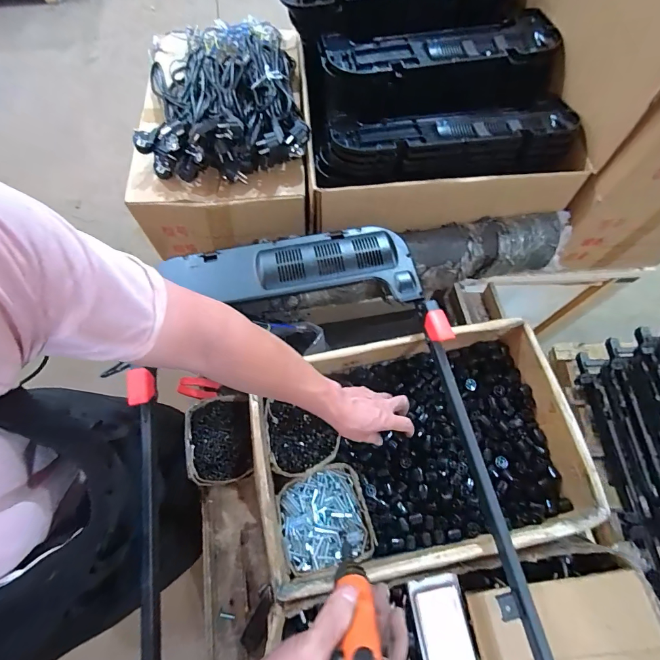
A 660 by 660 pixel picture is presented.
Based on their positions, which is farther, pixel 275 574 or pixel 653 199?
pixel 653 199

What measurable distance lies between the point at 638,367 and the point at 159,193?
1486 mm

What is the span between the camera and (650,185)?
0.694 m

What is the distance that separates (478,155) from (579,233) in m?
0.317

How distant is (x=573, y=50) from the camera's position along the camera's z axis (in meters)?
0.800

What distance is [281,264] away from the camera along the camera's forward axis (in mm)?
673

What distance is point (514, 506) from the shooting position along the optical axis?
653 mm

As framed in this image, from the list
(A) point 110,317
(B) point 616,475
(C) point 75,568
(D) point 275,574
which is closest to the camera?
(A) point 110,317

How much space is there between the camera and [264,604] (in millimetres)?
700

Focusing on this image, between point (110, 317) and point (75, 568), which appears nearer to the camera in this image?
point (110, 317)

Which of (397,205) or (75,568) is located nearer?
(75,568)

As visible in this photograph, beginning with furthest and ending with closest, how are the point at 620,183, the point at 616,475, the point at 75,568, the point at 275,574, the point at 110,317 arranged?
the point at 616,475
the point at 620,183
the point at 275,574
the point at 75,568
the point at 110,317

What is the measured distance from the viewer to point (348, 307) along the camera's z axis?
3.728 feet

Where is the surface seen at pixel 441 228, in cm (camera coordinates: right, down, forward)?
(23.7, -21.5, 78.8)

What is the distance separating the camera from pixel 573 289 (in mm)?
1071

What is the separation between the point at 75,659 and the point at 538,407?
1.398 metres

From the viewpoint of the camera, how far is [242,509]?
0.758 metres

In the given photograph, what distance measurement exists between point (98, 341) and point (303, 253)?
0.420m

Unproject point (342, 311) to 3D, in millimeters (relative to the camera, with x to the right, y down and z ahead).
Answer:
(39, -57, 1142)

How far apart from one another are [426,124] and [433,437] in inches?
24.55

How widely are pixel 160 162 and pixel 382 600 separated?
0.779 meters

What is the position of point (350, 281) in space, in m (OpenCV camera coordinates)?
(0.036, -0.088, 0.669)

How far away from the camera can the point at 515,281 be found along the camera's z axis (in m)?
1.001
